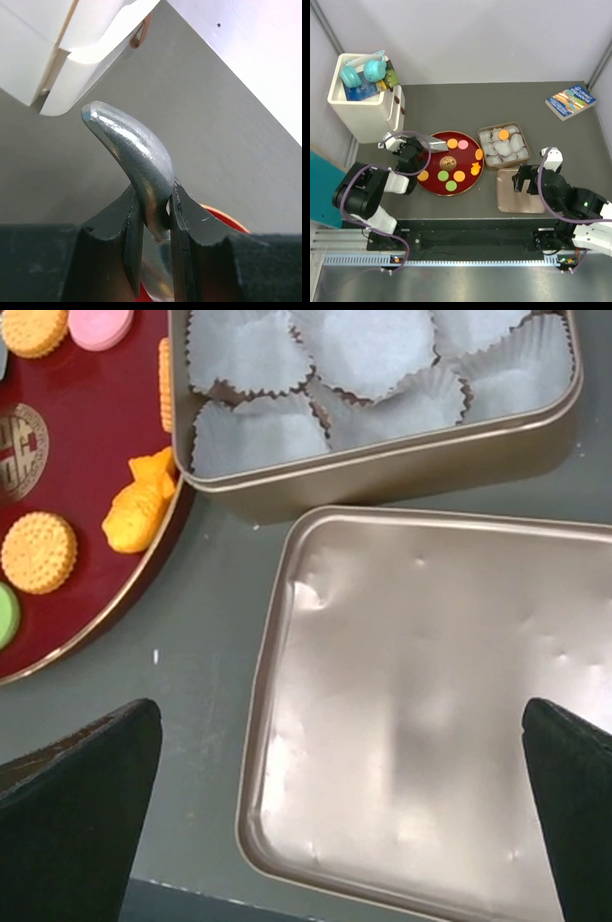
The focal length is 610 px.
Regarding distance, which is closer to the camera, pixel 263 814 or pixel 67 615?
pixel 263 814

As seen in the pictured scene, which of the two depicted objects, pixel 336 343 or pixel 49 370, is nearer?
pixel 336 343

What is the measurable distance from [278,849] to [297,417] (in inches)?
8.57

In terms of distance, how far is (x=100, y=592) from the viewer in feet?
1.165

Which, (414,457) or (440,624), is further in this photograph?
(440,624)

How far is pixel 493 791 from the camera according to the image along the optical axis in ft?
0.892

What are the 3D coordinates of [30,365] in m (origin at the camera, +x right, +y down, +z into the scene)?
(-0.174, -0.159, 0.405)

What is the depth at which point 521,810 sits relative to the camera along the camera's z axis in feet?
0.874

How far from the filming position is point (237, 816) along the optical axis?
0.305m

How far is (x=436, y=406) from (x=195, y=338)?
0.133 meters

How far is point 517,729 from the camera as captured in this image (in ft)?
0.895

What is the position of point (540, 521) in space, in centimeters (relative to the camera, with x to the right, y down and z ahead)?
(11.2, -4.5, 28.3)

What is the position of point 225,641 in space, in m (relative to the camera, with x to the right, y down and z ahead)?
(-0.042, 0.014, 0.332)

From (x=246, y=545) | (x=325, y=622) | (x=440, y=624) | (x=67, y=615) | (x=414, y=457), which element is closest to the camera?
(x=414, y=457)

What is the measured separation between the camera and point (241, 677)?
0.325 metres

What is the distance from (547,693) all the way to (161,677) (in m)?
0.201

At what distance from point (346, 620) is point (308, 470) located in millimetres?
77

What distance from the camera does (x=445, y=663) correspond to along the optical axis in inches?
11.38

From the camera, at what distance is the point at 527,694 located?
0.274 meters

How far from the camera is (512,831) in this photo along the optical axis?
0.266 metres

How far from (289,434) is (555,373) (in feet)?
0.434

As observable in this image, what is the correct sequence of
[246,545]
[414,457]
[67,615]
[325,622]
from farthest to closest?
[67,615] > [246,545] > [325,622] > [414,457]
